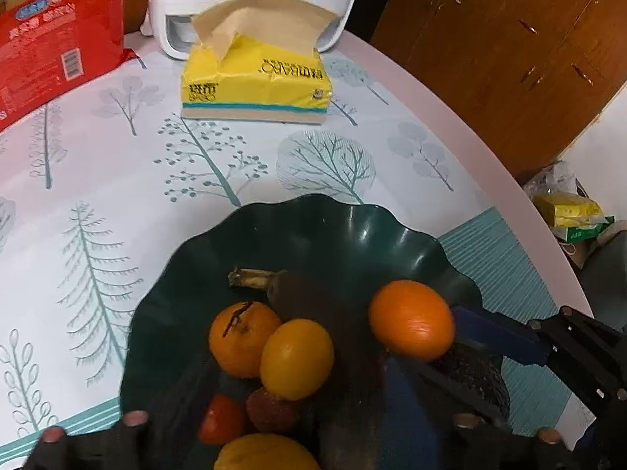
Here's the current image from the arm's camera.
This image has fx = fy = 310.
Operator: Viewing this photo the right way up, on which side of the tomato at (222, 425) does the large yellow-orange fruit at (412, 319) appear: left or right?
Robot: right
Operator: Does moving the large yellow-orange fruit at (412, 319) a short way to the right in the image take it farther from the tomato at (222, 425)?
Robot: yes
